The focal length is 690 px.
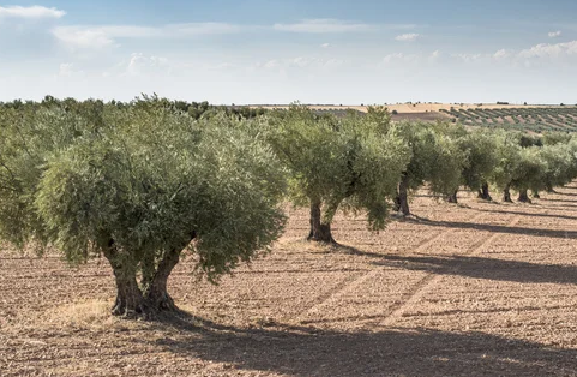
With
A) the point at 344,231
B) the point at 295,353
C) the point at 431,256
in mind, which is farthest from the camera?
the point at 344,231

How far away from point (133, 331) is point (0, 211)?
543 cm

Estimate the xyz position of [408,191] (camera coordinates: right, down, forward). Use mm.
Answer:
(8826, 221, 50589)

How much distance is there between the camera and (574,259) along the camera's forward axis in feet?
114

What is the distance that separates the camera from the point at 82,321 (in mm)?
20518

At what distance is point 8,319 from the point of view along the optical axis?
67.8ft

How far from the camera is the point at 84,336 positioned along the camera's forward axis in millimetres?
19215

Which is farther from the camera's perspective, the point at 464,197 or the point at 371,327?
the point at 464,197

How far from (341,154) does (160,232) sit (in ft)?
51.9

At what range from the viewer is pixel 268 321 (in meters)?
21.7

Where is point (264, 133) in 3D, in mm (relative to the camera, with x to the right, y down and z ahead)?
(-1051, -2394, 30244)

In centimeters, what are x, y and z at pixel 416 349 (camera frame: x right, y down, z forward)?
(359, 451, 1915)

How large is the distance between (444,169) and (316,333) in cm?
2890

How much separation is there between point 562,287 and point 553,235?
17.1m

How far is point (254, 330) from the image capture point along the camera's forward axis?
68.0 ft

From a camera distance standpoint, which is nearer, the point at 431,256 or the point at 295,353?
the point at 295,353

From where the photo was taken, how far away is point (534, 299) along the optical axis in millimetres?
25490

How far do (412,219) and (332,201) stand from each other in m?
17.3

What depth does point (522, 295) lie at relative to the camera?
85.5ft

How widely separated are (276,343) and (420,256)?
54.9ft

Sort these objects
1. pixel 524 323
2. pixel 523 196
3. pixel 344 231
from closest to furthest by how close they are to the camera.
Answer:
pixel 524 323, pixel 344 231, pixel 523 196

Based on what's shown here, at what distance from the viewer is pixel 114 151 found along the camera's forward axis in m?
19.5

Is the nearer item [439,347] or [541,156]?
[439,347]
